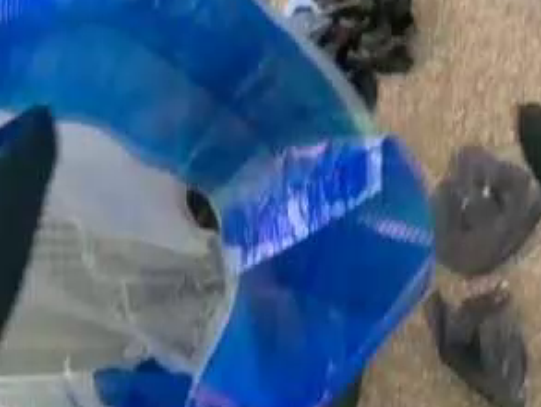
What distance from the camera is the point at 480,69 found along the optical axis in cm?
40.2

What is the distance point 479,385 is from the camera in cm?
31.2

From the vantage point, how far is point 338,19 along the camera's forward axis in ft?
1.509

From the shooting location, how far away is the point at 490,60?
401 millimetres

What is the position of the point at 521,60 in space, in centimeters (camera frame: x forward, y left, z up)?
(39.1, -16.0, 6.9)

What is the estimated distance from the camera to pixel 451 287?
348mm

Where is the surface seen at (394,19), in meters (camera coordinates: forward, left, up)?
(0.439, -0.090, 0.101)

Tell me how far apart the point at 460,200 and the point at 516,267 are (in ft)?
0.148

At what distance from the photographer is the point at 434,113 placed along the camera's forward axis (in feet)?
1.321

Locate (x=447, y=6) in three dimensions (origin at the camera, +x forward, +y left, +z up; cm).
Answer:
(43.5, -12.7, 10.7)

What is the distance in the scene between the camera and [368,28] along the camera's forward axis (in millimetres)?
447

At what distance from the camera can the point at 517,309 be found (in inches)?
12.84

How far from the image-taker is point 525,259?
336 mm
